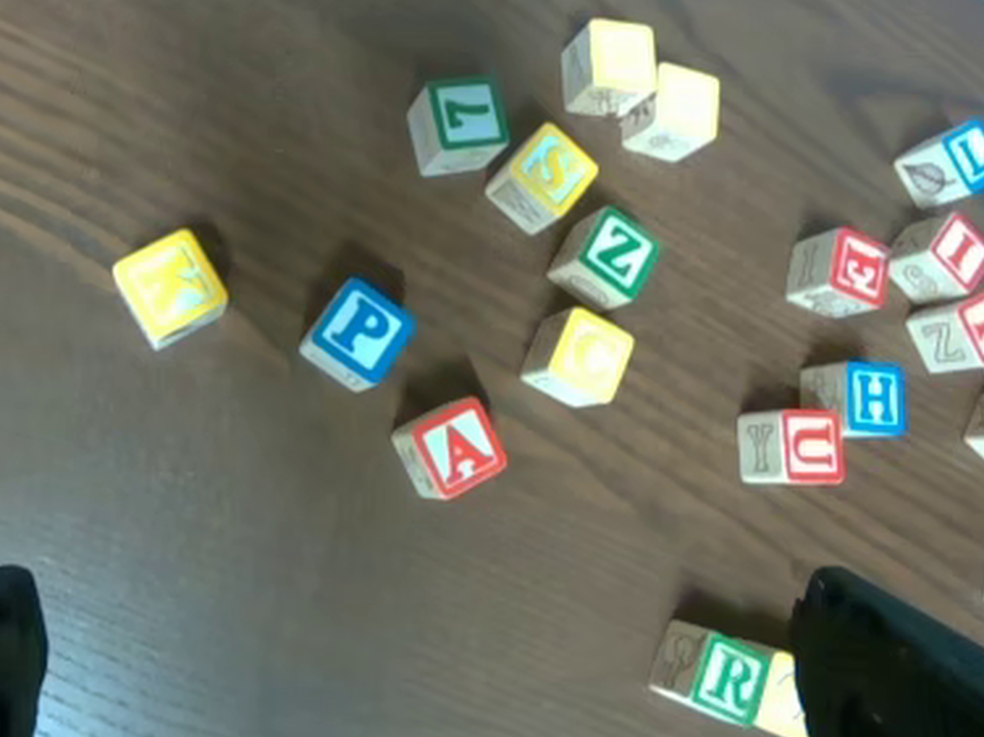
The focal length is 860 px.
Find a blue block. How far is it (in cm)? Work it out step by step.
Position in the image: (875, 389)
Opposite edges: (876, 363), (876, 436)
Apparent size = 436 − 363 = 73 px
Actual size ≈ 3.2 cm
Depth = focal length × actual size ÷ apparent size = 860 × 3.2 ÷ 73 = 37.7 cm
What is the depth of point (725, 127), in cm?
41.3
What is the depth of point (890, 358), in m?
0.42
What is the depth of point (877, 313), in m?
0.42
